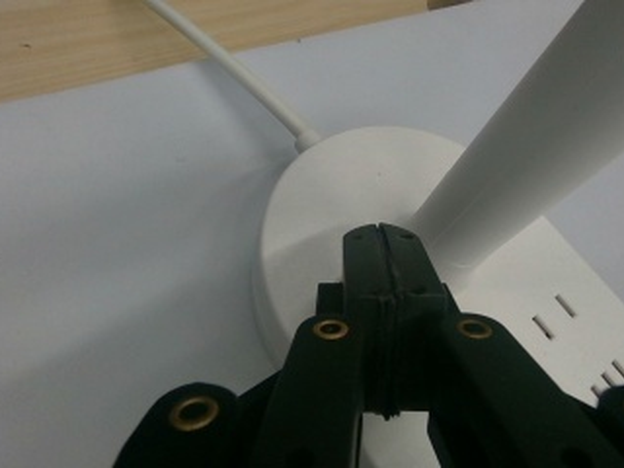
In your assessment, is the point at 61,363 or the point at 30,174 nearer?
the point at 61,363

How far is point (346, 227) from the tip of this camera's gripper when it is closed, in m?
0.017

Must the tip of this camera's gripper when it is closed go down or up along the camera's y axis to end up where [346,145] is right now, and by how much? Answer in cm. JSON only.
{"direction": "up", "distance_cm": 3.7}

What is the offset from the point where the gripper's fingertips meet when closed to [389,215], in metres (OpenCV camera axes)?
(0.007, -0.013, 0.016)

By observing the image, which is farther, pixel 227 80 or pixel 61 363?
pixel 227 80

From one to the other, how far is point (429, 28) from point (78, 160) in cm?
19.1

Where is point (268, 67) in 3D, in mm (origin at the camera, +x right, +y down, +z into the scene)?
(-20, -76, 193)

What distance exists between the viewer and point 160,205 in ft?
0.495

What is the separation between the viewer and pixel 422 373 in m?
0.076

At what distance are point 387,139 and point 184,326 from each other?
0.090m

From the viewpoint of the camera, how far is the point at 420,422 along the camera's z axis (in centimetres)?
8.5

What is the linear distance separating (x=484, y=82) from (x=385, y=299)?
190 millimetres

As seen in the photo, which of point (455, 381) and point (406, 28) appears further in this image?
point (406, 28)

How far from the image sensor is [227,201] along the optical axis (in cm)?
15.7

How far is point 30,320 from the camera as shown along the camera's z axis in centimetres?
12.6

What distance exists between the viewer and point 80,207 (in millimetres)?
145

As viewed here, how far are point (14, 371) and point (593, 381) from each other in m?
0.162

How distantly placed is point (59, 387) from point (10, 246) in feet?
0.155

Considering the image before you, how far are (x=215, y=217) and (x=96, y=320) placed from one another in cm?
4.9

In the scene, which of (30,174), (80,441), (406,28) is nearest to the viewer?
(80,441)

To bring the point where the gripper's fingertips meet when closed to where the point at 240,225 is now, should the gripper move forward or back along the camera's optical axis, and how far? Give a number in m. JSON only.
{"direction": "forward", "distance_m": 0.041}

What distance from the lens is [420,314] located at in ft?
0.244

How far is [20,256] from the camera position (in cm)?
13.4

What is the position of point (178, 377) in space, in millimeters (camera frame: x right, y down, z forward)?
(-39, 42, 127)

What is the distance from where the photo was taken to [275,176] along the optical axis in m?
0.166

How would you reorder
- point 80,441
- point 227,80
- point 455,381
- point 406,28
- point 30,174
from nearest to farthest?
point 455,381 < point 80,441 < point 30,174 < point 227,80 < point 406,28

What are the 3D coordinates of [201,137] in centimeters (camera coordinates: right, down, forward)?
(-4.3, -3.8, 16.8)
